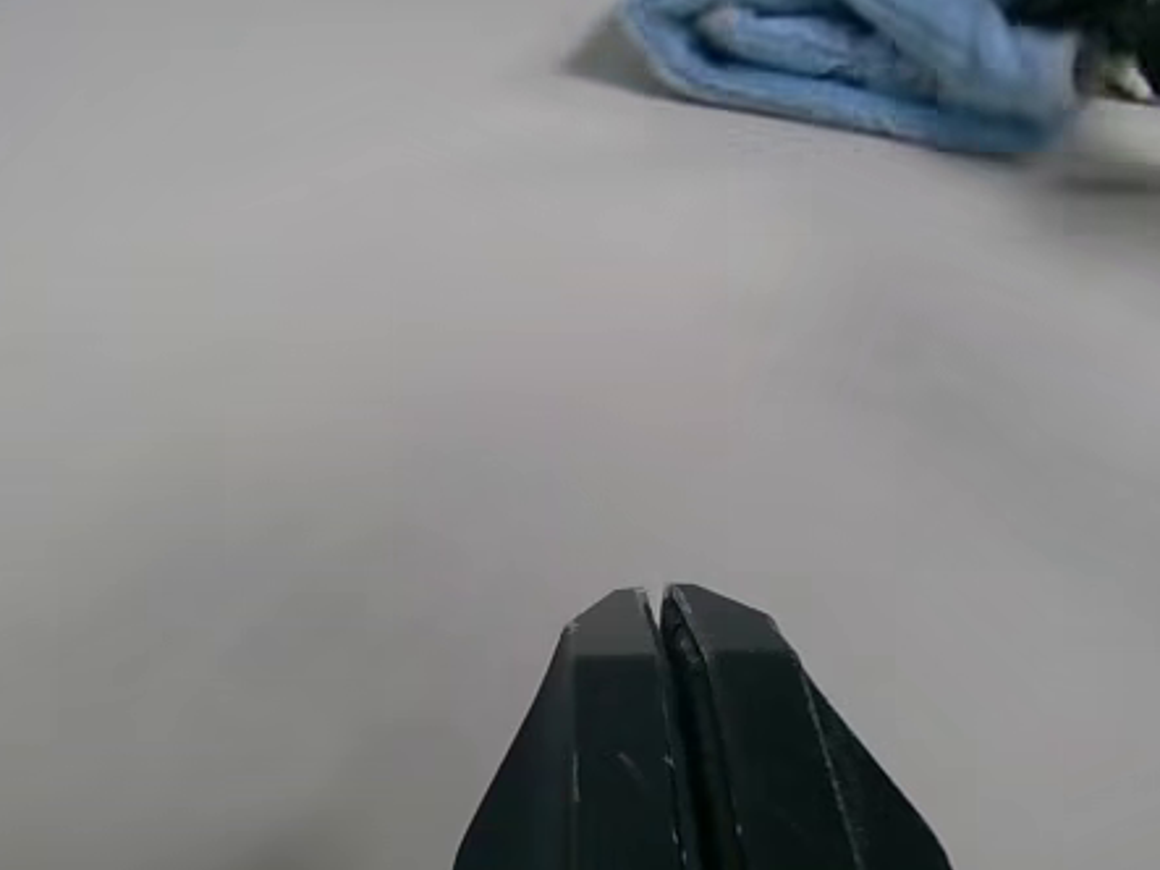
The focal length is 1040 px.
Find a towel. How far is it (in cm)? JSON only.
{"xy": [841, 19], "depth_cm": 34.0}
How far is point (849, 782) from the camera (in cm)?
6.8
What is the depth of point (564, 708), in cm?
7.3
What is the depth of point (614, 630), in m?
0.084
